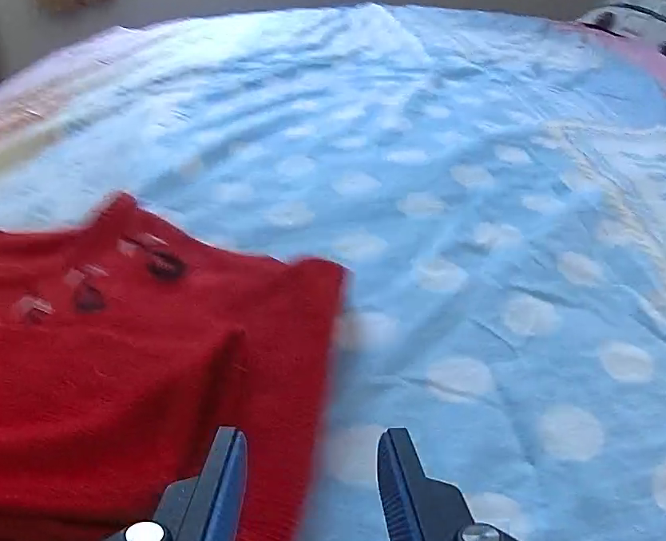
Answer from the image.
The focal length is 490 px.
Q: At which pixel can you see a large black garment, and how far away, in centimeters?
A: no large black garment in view
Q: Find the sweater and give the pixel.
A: (x=26, y=373)
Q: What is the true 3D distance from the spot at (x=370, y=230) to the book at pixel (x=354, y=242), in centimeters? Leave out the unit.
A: no book in this image
